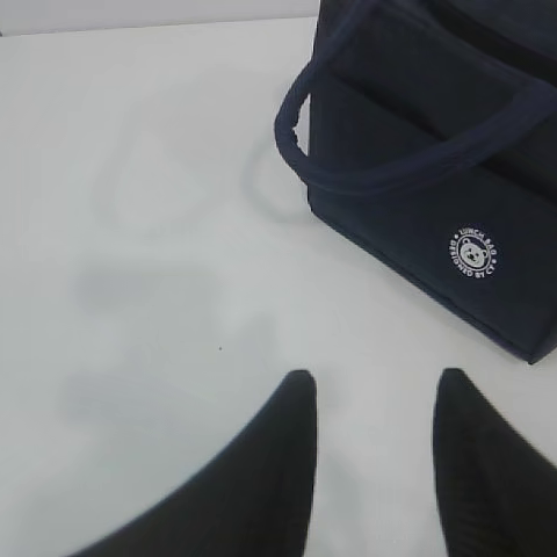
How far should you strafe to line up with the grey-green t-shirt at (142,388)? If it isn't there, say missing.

missing

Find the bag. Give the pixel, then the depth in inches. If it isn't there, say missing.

(492,174), 13.1 inches

